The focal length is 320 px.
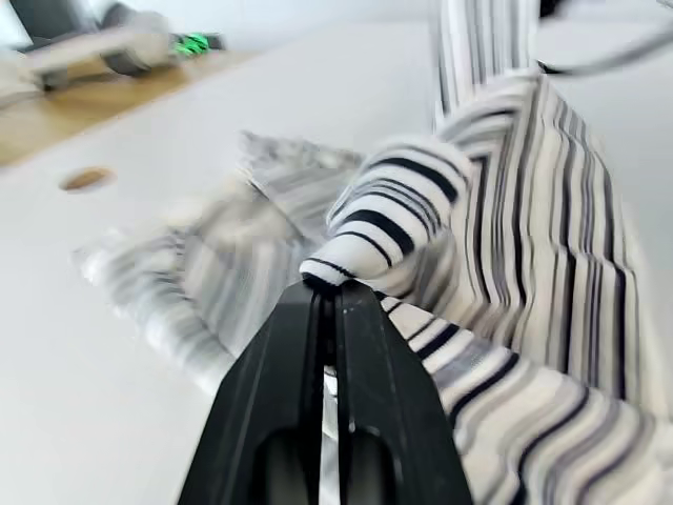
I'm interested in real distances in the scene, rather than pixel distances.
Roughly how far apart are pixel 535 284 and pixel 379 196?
10.9 cm

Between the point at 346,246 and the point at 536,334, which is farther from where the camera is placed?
the point at 536,334

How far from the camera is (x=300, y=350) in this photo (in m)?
0.063

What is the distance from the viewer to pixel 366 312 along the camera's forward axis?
0.073m

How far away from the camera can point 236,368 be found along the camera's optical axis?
6.3 cm

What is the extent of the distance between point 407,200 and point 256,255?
123 mm

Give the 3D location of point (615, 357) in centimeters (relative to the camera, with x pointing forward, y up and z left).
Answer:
(13.3, -3.7, -11.6)

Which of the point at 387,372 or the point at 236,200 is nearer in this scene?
the point at 387,372

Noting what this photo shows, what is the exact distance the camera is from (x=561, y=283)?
15.7 centimetres

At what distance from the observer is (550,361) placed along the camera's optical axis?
13.2 centimetres

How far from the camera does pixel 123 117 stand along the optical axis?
44.0 centimetres

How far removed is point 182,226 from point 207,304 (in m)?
0.085

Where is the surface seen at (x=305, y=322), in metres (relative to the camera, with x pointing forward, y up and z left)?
(0.069, -0.012, 0.007)

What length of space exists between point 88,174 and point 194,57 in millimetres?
510

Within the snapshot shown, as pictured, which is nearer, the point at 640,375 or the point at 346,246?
the point at 346,246

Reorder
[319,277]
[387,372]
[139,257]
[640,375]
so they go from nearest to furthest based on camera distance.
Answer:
[387,372], [319,277], [640,375], [139,257]

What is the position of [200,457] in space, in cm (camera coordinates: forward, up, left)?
(5.4, -3.2, 2.3)

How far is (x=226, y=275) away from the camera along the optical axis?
0.587ft

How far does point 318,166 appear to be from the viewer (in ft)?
0.902

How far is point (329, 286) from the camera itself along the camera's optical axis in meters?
0.081

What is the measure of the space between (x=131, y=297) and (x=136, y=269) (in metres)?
0.019

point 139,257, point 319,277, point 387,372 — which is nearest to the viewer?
point 387,372

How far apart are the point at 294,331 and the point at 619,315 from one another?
159 mm
